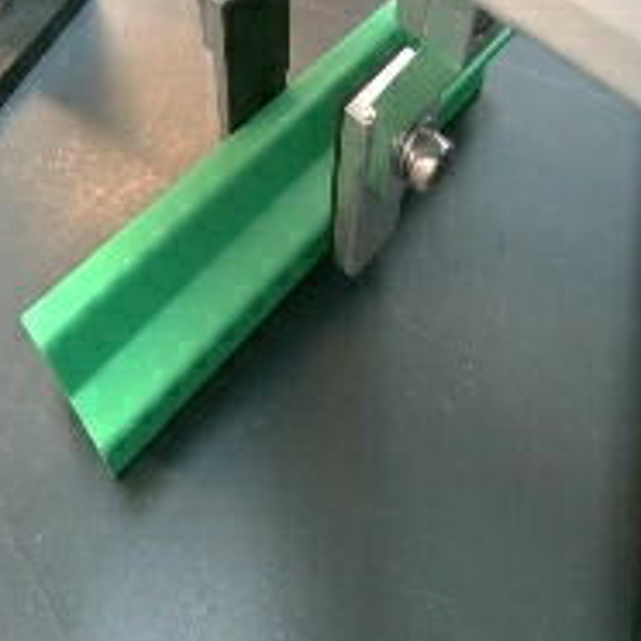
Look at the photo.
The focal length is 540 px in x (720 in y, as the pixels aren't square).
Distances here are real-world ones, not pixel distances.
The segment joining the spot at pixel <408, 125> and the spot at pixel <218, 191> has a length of 2 inches.
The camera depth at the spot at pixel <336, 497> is 5 inches.
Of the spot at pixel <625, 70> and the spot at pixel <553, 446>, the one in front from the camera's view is the spot at pixel <625, 70>.
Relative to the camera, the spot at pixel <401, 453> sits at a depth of 5 inches.
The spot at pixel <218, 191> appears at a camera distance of 5 inches.
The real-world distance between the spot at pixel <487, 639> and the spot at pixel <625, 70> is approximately 3 inches.
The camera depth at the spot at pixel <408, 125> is 5 inches.
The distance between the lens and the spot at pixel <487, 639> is 4 inches.
